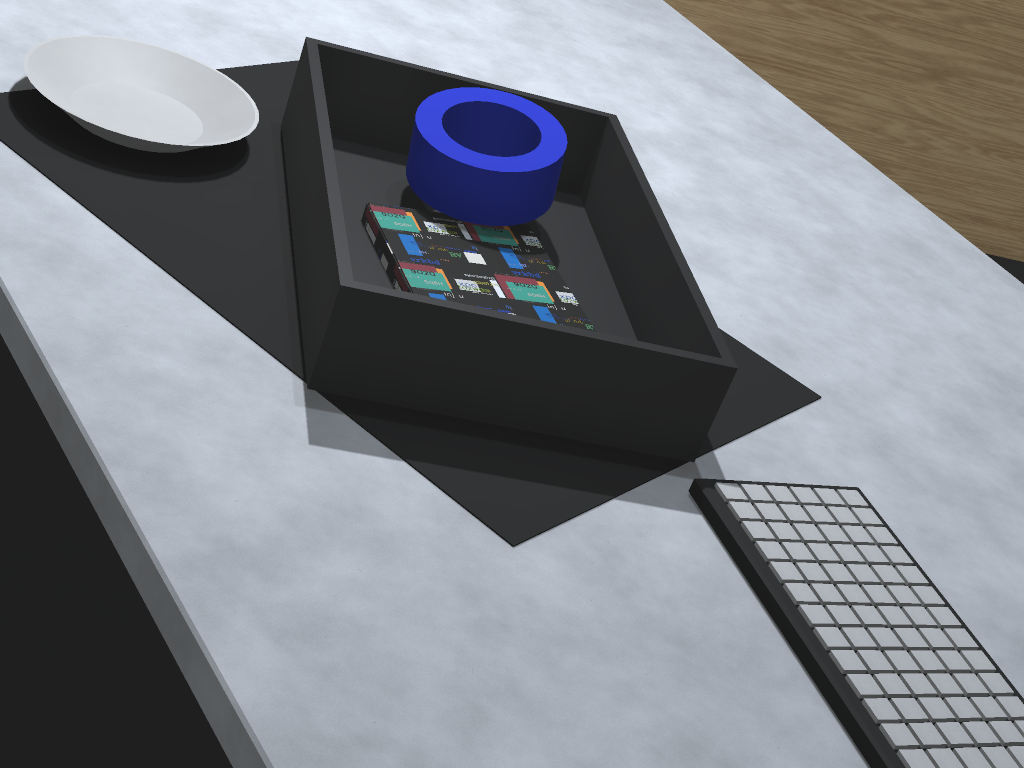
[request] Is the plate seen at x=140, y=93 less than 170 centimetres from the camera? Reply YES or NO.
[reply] YES
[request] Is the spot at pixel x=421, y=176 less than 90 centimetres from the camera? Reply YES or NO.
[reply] NO
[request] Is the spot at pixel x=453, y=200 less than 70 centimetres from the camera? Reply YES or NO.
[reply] NO
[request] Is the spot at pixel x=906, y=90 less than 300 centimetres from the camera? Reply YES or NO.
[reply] NO
